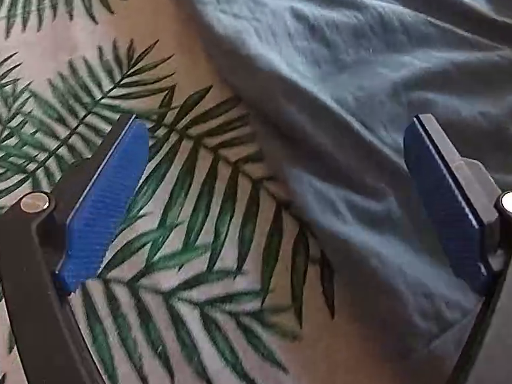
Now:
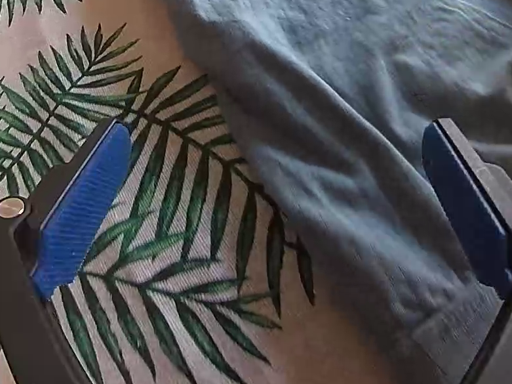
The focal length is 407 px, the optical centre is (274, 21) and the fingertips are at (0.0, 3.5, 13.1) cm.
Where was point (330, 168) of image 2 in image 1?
[356, 192]
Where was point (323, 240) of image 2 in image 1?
[348, 257]
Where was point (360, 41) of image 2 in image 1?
[382, 73]
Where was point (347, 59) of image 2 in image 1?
[369, 90]
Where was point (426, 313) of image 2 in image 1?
[442, 328]
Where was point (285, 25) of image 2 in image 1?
[308, 55]
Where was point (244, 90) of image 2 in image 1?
[272, 113]
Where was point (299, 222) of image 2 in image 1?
[327, 239]
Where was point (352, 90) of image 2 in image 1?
[374, 120]
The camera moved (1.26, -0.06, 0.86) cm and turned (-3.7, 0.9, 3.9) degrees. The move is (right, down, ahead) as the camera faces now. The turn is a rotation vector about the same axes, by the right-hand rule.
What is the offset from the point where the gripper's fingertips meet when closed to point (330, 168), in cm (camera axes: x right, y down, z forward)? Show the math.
In image 1: (356, 192)
Lens distortion: too large to triangulate
Depth ≈ 13.5 cm
Right of the camera ≈ 2.0 cm
Down from the camera ≈ 5.1 cm
Offset = (right, down, depth) - fingertips = (2.0, 5.1, 13.5) - (0.0, 3.5, 13.1) = (2.0, 1.6, 0.4) cm
Between the fingers? maybe
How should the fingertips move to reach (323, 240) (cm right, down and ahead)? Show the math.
In image 1: (348, 257)
Lens distortion: too large to triangulate
Depth ≈ 11.7 cm
Right of the camera ≈ 1.6 cm
Down from the camera ≈ 7.1 cm
Offset = (right, down, depth) - fingertips = (1.6, 7.1, 11.7) - (0.0, 3.5, 13.1) = (1.6, 3.6, -1.4) cm
Between the fingers? no
